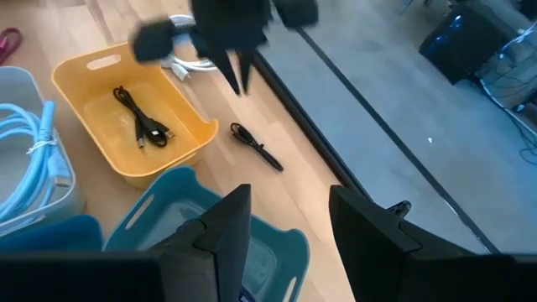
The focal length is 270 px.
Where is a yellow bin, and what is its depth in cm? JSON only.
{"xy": [88, 75], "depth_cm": 39.7}
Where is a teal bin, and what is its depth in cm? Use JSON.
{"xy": [176, 200], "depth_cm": 37.5}
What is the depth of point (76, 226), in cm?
29.7
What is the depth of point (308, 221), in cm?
43.1
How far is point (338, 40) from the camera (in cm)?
219.8
